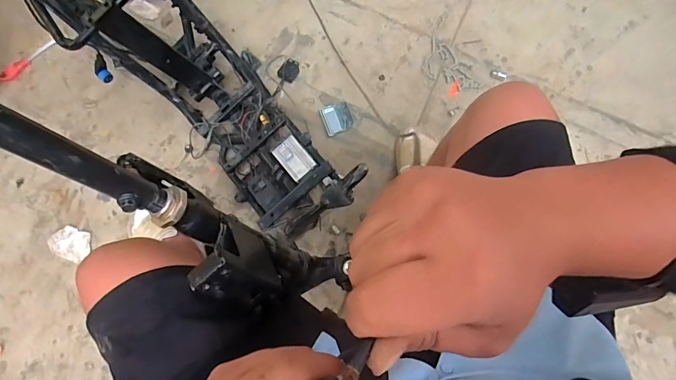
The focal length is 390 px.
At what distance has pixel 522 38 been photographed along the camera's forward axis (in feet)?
3.718

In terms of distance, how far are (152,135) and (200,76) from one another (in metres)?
0.258

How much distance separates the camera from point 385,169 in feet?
3.394

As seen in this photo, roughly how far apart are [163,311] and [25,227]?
0.856m

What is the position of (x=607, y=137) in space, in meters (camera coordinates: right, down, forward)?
(0.711, -0.139, 1.018)

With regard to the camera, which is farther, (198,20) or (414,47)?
(414,47)

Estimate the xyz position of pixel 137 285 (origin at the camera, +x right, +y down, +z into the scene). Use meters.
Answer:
(-0.220, 0.104, 0.422)

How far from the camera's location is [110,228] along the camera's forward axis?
3.256ft

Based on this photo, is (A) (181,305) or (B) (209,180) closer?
(A) (181,305)

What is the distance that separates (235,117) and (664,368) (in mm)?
1175

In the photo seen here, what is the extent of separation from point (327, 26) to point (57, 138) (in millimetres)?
979

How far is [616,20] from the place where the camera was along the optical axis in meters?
1.139

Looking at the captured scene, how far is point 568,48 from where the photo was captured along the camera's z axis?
1128 mm

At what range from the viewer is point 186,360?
1.289ft

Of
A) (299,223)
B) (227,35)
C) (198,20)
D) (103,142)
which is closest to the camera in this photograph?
(299,223)

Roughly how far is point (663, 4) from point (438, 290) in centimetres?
145.2

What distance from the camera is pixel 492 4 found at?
3.822 feet

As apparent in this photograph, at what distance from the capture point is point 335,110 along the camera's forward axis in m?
1.077

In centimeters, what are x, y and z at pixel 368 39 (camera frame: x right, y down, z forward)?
(9.2, -45.0, 115.3)

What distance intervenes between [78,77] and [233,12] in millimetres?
500

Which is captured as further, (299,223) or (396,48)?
(396,48)

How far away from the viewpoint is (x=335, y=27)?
3.819 feet

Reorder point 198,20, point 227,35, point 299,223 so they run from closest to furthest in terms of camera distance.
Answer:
point 299,223, point 198,20, point 227,35
